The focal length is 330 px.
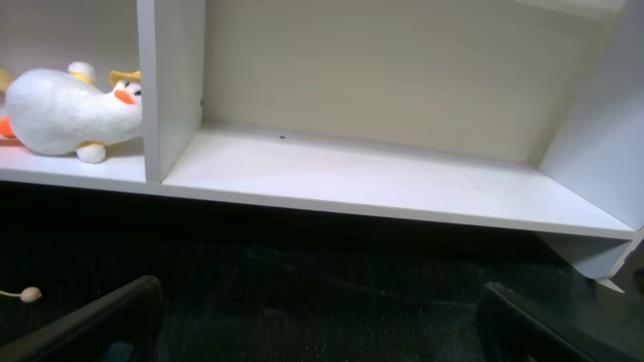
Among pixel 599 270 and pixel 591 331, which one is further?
pixel 599 270

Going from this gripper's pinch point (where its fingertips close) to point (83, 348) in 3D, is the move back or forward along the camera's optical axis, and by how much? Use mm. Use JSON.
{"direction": "back", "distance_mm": 34}

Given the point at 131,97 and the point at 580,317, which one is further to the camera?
the point at 580,317

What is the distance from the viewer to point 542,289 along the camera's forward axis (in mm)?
396

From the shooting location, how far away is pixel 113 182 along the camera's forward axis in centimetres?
28.2

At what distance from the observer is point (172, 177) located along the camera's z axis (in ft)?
0.987

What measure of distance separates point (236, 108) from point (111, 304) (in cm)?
42.0

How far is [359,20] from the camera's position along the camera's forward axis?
427 mm

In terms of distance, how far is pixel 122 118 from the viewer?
0.288 m

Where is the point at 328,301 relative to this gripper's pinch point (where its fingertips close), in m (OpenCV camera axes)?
(0.008, 0.086, 0.227)

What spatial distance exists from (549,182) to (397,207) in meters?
0.308

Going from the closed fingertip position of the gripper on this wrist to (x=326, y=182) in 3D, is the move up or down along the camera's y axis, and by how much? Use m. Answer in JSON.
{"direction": "up", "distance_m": 0.032}

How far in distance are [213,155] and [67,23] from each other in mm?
231

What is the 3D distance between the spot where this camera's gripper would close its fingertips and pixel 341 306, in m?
0.241

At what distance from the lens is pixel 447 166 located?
1.515 ft

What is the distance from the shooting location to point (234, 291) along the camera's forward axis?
31.7cm

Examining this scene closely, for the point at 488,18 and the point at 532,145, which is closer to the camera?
the point at 488,18

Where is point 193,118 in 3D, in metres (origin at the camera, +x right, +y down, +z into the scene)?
(-0.152, -0.079, 0.394)

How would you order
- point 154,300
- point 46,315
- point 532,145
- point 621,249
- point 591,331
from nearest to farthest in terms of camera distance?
point 154,300 < point 46,315 < point 591,331 < point 621,249 < point 532,145

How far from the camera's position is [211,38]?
42.3cm

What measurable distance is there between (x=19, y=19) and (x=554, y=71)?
69.2 centimetres

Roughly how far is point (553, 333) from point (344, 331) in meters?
0.252

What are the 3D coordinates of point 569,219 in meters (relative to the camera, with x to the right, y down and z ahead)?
(0.285, 0.041, 0.374)

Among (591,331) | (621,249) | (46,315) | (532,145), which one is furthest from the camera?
(532,145)

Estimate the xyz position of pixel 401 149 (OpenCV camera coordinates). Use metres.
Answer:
(0.123, -0.053, 0.498)

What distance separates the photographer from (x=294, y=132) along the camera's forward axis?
0.482 m

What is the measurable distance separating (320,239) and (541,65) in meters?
0.405
